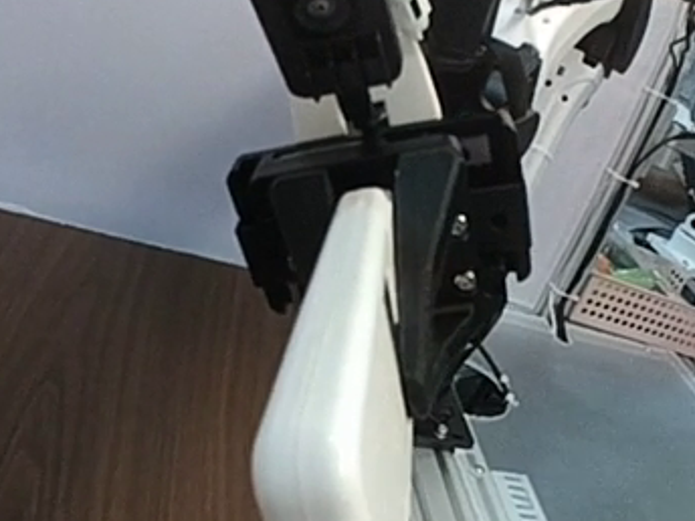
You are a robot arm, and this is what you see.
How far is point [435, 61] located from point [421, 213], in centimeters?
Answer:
~10.6 centimeters
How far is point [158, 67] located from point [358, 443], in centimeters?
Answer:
~65.1 centimeters
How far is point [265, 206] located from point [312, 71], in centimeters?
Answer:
~5.3 centimeters
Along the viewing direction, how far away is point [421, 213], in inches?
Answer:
~7.6 inches
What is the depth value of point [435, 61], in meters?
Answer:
~0.271 meters
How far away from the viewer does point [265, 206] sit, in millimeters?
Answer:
~228 millimeters
